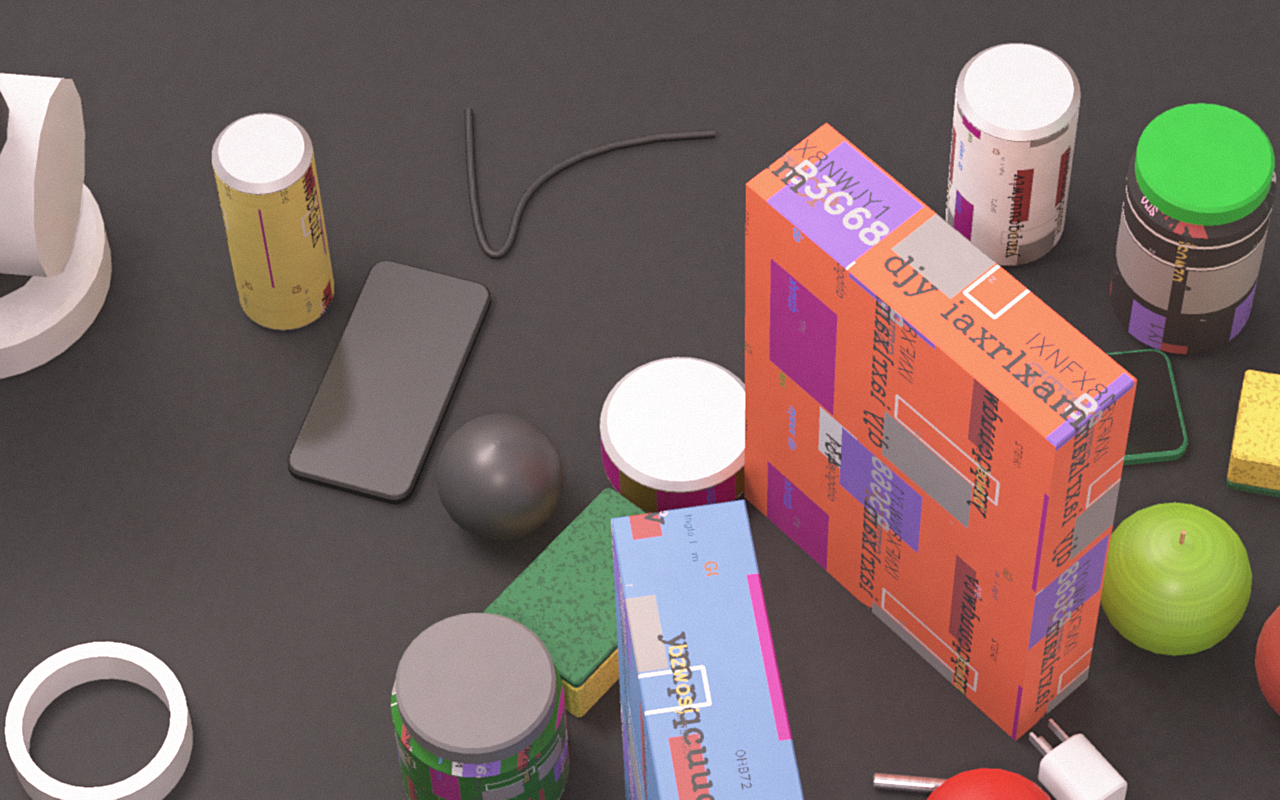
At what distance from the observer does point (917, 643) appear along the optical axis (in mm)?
1892

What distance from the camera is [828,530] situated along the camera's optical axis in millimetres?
1893

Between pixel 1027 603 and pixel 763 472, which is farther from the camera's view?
pixel 763 472

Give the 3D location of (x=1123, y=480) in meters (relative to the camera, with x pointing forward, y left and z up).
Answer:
(1.956, -0.258, -0.043)

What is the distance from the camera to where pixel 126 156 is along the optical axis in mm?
2089

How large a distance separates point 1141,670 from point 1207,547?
0.08 metres

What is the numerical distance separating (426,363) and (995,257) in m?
0.32

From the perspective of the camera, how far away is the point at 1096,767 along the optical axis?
1.83 m

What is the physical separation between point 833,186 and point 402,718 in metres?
0.34

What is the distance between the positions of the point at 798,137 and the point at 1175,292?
0.26 meters

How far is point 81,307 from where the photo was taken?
2.00 meters

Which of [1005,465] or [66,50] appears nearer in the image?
[1005,465]

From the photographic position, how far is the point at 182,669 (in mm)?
1904

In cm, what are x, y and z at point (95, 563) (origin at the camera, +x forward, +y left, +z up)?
(194.1, 28.8, -8.7)

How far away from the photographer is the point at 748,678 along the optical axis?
157.9cm

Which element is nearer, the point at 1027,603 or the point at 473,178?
the point at 1027,603

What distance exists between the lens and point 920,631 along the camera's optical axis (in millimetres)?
1880
